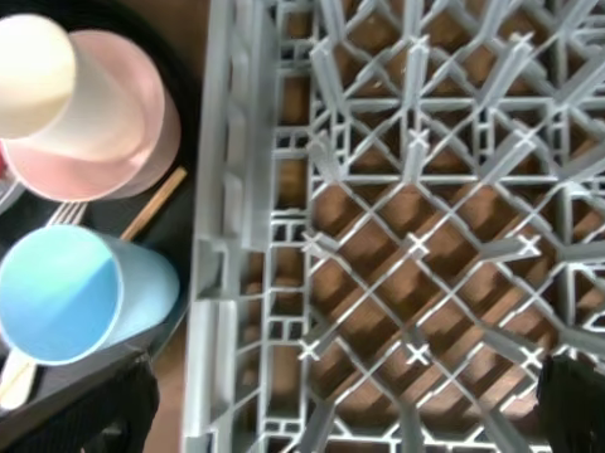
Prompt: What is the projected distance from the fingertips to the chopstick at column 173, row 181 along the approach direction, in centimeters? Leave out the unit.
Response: 21.7

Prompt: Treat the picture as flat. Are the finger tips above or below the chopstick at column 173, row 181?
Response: below

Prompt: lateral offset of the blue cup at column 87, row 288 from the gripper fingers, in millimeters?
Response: left by 182

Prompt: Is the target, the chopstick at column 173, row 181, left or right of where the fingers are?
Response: left

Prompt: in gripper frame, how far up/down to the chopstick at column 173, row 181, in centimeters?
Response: down by 2.5

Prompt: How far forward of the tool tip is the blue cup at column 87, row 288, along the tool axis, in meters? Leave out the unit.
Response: 0.166

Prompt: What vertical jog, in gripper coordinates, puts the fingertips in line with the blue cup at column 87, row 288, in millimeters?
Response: down by 86

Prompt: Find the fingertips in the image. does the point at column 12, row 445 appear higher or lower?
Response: lower

